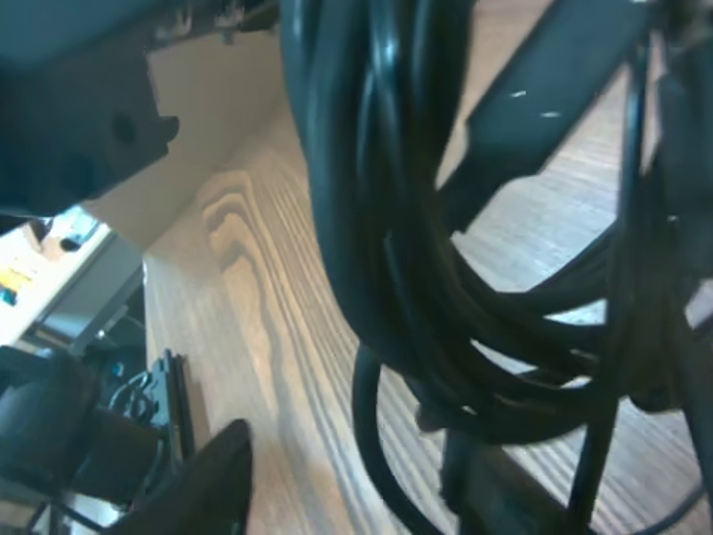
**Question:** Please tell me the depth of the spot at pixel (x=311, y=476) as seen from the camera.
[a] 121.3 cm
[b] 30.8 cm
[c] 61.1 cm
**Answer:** b

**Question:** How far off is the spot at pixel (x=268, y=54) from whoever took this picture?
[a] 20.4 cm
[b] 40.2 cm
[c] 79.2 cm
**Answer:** c

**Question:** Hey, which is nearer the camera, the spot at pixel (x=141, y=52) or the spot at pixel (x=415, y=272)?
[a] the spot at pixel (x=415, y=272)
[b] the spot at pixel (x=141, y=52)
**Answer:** a

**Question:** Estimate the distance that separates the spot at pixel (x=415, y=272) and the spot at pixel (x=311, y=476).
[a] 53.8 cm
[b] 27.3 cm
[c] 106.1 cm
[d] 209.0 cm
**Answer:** b

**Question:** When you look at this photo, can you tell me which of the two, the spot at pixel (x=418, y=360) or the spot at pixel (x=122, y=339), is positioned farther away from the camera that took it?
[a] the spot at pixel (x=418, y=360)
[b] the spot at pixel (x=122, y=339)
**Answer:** b

